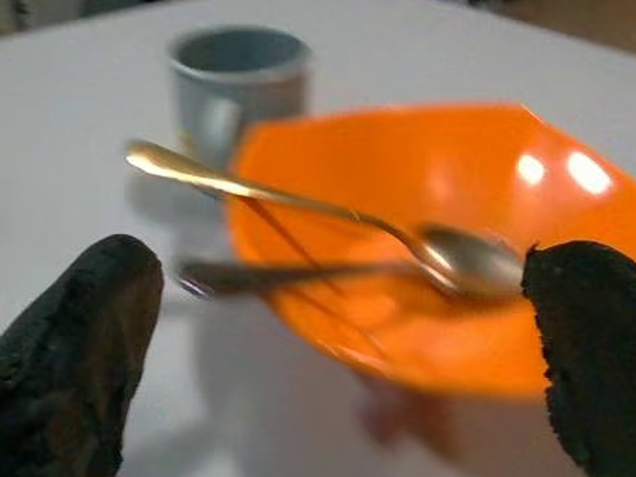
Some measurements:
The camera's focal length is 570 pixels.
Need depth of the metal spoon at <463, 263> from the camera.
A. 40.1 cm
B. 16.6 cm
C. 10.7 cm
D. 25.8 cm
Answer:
D
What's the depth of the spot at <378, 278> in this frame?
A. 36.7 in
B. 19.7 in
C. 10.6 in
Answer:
C
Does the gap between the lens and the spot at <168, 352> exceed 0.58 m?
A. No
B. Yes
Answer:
A
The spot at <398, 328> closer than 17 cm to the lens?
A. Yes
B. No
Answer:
B
